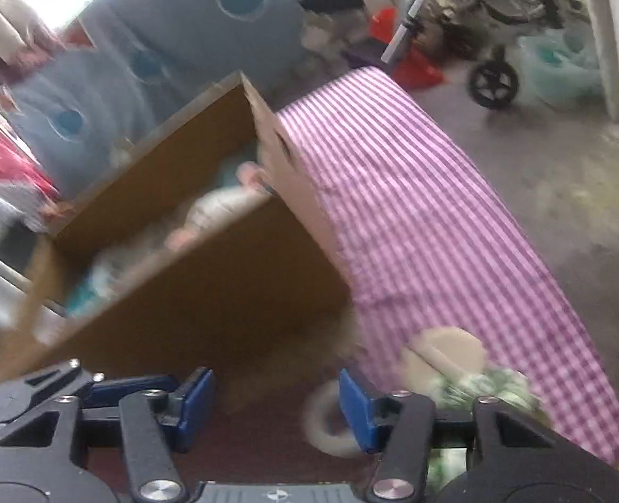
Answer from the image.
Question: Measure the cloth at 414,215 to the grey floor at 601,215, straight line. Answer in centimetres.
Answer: Roughly 65.5 centimetres

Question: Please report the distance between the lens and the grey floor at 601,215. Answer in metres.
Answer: Roughly 0.684 metres

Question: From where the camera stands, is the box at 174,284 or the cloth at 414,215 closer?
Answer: The box

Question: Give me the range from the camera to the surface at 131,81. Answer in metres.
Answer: Roughly 1.553 metres

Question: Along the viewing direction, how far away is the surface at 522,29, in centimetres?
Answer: Roughly 92.5 centimetres

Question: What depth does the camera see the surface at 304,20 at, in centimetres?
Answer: Roughly 147.6 centimetres

